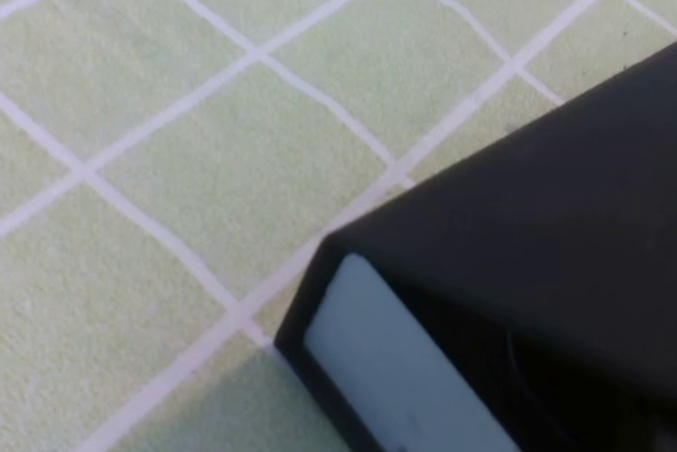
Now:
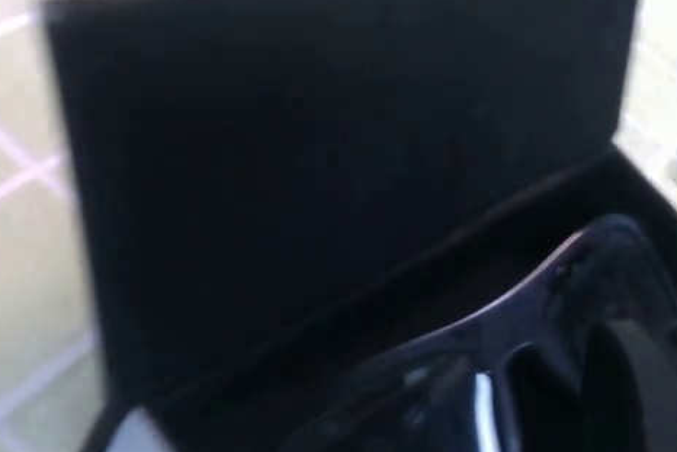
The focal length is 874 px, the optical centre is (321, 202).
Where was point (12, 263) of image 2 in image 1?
[245, 150]
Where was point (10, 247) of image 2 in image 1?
[241, 134]
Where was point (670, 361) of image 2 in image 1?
on the gripper
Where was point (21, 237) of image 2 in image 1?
[250, 123]
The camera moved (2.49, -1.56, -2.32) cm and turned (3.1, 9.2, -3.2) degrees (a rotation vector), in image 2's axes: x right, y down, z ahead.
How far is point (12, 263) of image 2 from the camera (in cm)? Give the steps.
In image 1: (245, 150)
Lens distortion: small
With the camera's turn undone = (245, 150) rotated by (-3.1, -9.2, 3.2) degrees = (102, 188)
Parallax in x = 102 − 12 = 90 px
Pixels from centre = 102 − 321 = -219 px
Depth = (focal length × move right − pixels from centre × move ahead) / parallax = (874 × 2.49 − (-219) × (-2.32)) / 90 = (2176.26 − 508.08) / 90 = 1668.18 / 90 = 18.5 cm
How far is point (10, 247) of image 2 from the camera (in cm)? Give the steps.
In image 1: (241, 134)
Lens distortion: small
With the camera's turn undone = (241, 134) rotated by (-3.1, -9.2, 3.2) degrees = (99, 172)
Parallax in x = 99 − 10 = 89 px
Pixels from centre = 99 − 321 = -222 px
Depth = (focal length × move right − pixels from centre × move ahead) / parallax = (874 × 2.49 − (-222) × (-2.32)) / 89 = (2176.26 − 515.04) / 89 = 1661.22 / 89 = 18.7 cm
